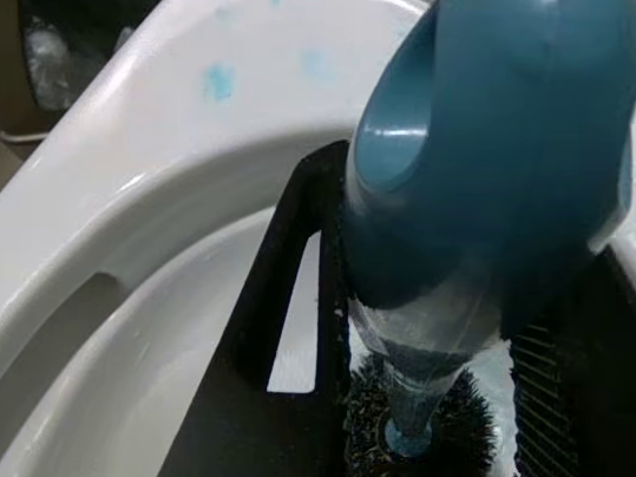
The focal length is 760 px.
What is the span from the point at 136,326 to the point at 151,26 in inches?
5.84

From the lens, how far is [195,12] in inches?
14.25

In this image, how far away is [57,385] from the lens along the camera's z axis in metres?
0.368

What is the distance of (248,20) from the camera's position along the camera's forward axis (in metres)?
0.356

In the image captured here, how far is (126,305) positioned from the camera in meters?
0.380

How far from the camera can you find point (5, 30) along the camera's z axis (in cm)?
54.9

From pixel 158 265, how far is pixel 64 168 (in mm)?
67

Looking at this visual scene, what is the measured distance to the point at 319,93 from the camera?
33.6 centimetres

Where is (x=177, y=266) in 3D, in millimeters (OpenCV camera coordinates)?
(-69, 14, 383)

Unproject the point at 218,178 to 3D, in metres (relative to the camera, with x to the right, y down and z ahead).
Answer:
(-0.045, -0.027, 0.349)

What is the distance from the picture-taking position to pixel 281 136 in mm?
337

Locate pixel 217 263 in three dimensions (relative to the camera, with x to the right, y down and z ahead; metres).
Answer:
(-0.051, 0.013, 0.393)

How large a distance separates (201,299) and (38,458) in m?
0.108

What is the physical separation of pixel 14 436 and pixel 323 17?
0.791ft

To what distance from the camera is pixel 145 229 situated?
13.87 inches

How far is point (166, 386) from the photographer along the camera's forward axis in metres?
0.417
